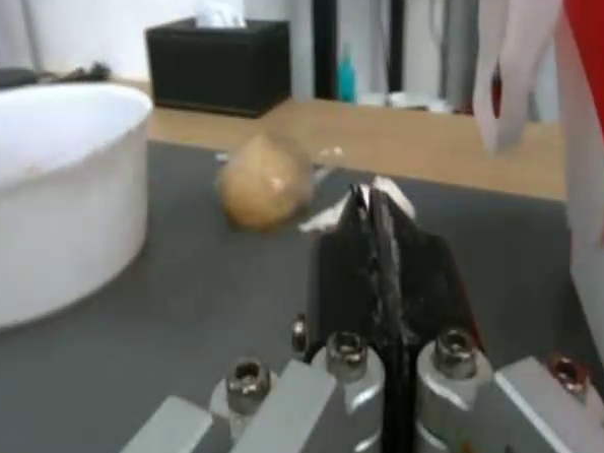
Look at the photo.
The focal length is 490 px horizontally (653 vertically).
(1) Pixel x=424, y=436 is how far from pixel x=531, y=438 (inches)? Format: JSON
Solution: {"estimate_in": 0.9}
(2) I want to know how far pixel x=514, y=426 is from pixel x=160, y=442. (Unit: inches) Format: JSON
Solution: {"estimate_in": 2.1}
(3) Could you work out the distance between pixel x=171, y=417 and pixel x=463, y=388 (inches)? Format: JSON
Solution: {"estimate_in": 1.9}
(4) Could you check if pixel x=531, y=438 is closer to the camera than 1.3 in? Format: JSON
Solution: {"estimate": false}
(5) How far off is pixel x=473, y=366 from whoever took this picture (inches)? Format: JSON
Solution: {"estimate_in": 3.5}
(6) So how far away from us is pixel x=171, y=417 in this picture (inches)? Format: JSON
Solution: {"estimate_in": 3.0}
